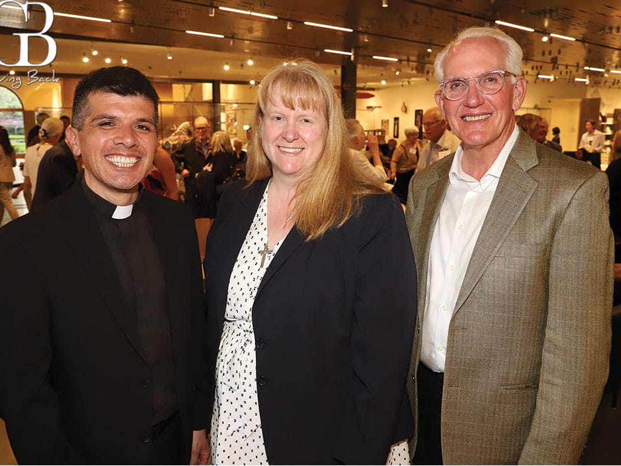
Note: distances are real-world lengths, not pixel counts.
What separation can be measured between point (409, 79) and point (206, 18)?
10.9 metres

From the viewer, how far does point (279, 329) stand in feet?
5.27

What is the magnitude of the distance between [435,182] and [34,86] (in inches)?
115

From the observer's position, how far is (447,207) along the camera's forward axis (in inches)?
73.3

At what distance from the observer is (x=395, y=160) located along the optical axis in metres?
8.59

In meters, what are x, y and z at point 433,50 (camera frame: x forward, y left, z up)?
(11.32, -2.65, 3.94)

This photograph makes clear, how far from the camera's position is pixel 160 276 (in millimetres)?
1716

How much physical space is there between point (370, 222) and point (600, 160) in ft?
42.1

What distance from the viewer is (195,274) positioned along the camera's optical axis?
1871 millimetres

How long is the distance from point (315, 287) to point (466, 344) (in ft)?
1.71

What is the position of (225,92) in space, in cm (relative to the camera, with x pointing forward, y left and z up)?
(991, 161, 267)

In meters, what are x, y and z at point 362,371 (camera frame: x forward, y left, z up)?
(1.63, -0.16, -0.43)

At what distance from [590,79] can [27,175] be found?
16800 mm

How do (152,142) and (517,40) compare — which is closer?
(152,142)

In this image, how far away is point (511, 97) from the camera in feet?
5.84

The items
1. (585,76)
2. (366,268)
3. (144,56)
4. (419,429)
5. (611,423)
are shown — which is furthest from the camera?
(585,76)

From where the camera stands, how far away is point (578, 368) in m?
1.57

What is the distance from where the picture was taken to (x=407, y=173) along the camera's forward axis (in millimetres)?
8634

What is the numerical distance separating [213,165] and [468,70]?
4.44 m

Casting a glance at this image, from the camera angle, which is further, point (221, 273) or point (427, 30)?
point (427, 30)

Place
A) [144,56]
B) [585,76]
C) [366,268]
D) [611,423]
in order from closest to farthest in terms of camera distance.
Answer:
[366,268]
[611,423]
[144,56]
[585,76]

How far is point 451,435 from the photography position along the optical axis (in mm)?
1755

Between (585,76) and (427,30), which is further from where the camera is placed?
(585,76)
